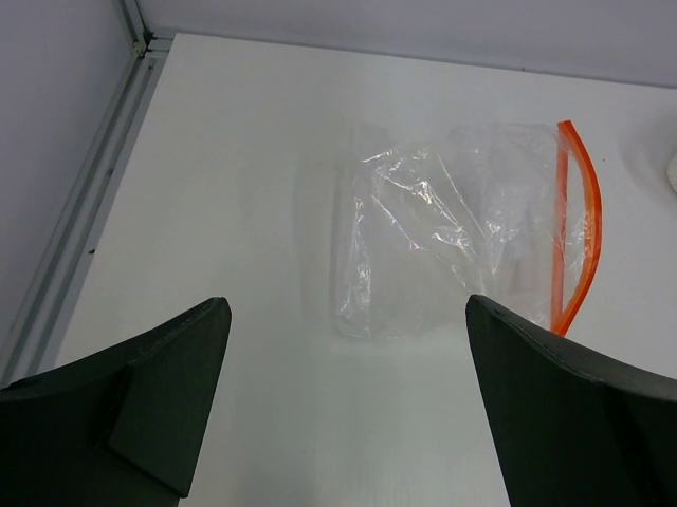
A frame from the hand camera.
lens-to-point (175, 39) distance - 62.2 cm
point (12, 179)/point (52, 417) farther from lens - point (12, 179)
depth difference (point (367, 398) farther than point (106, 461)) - 31.4 cm
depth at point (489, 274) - 46.7 cm
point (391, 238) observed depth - 47.9 cm
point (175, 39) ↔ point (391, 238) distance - 46.1 cm
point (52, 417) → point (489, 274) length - 45.7 cm
